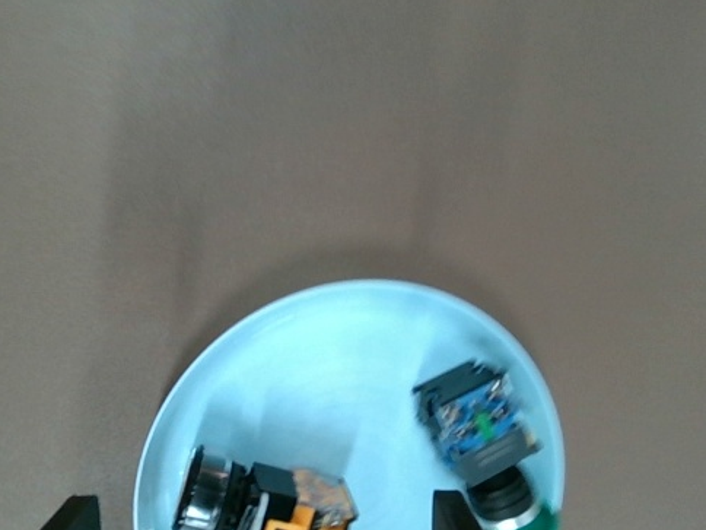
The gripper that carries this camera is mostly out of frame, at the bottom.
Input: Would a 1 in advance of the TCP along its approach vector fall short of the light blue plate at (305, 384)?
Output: yep
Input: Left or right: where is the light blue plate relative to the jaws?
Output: right
